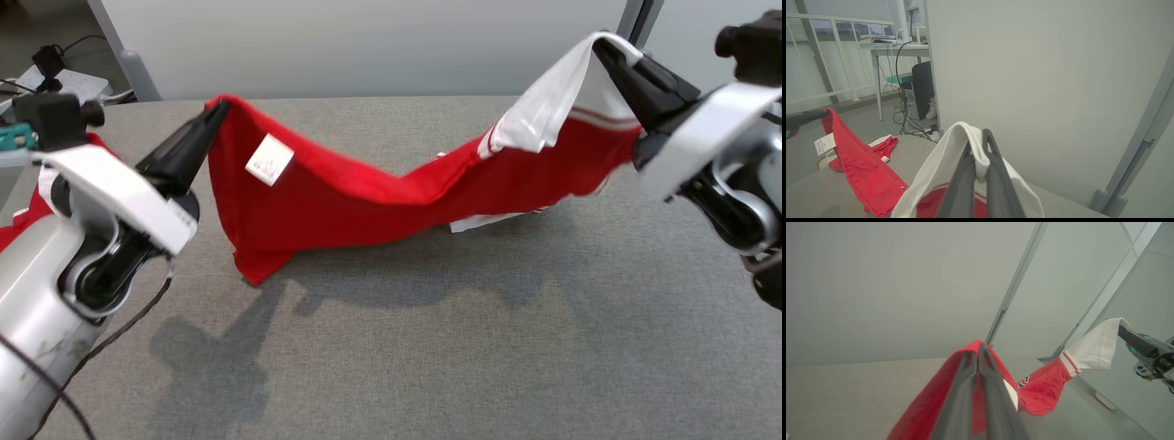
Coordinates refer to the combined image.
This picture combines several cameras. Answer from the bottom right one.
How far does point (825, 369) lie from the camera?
326 mm

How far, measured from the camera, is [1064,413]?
502mm

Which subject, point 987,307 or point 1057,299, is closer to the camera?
point 987,307

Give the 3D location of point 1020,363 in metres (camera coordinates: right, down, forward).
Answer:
(0.191, 0.164, 0.687)

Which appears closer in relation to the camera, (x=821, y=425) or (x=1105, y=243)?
(x=821, y=425)

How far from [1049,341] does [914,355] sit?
46.86 inches

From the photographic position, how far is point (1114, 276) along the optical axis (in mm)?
1264

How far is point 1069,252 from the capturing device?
883 mm

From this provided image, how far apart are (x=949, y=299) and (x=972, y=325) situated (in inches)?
8.67

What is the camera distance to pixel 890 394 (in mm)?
329

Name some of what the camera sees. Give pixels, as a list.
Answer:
- white sleeve (1097, 346)

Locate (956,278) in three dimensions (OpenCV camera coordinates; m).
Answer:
(-0.095, -0.212, 0.637)

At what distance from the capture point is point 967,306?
0.753 m

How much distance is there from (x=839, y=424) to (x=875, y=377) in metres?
0.118

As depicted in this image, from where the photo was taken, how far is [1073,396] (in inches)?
23.64

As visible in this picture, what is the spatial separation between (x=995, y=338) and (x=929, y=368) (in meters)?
0.625

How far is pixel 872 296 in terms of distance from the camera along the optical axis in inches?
20.49

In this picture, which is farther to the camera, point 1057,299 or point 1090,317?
point 1090,317
